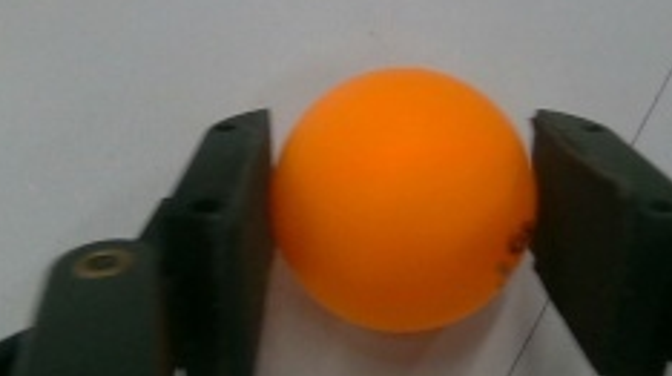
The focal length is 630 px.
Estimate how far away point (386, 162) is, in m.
0.083
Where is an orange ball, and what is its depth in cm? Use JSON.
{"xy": [400, 176], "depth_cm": 8.3}
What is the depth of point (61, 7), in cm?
12.4
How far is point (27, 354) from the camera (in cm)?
6.1
